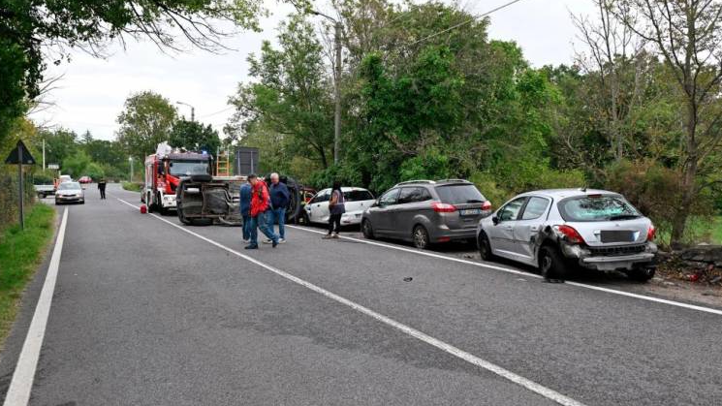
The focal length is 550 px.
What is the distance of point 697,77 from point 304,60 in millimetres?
18330

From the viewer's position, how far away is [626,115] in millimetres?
16090

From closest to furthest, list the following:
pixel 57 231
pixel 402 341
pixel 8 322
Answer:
pixel 402 341 < pixel 8 322 < pixel 57 231

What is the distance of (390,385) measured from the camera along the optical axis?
414cm

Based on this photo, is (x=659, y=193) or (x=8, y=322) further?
(x=659, y=193)

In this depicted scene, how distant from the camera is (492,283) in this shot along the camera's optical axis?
27.0 ft

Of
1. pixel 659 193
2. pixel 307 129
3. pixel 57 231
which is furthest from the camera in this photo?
pixel 307 129

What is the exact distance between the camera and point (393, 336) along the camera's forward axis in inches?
214

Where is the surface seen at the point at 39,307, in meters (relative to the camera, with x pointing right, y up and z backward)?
(-4.15, -1.35, -6.99)

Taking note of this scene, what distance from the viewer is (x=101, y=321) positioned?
6.22m

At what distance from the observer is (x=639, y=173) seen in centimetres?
1022

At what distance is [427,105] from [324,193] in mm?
4851

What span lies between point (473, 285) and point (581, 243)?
1675 millimetres

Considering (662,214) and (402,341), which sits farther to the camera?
(662,214)

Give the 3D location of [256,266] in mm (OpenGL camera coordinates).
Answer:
(-1935, -1181, -10050)

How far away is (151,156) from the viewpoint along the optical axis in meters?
26.7

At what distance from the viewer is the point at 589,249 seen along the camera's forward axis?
7.93 metres

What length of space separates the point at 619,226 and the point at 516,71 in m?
23.6

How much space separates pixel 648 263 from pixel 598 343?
139 inches

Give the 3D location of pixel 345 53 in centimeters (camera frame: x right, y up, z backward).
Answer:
(-69, 660, -2412)

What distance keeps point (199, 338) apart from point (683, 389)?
14.0 ft

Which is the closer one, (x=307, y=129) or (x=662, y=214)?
(x=662, y=214)

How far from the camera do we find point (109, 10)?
893 centimetres
